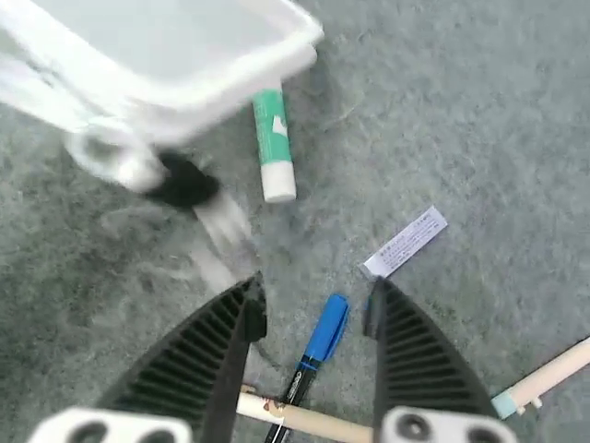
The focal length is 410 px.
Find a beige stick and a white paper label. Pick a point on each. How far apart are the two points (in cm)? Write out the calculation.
Beige stick: at (305, 423), depth ≈ 22.0 cm
White paper label: at (404, 242), depth ≈ 26.6 cm
Difference across the image ≈ 11.3 cm
Depth difference = 26.6 − 22.0 = 4.6 cm
Total distance = √(difference across the image² + depth difference²) = √(11.3² + 4.6²) = 12.2 cm
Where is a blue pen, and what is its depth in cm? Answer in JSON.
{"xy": [322, 337], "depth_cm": 24.2}
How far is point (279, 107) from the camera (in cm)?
26.1
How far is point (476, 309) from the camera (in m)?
0.264
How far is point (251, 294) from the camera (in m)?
0.122
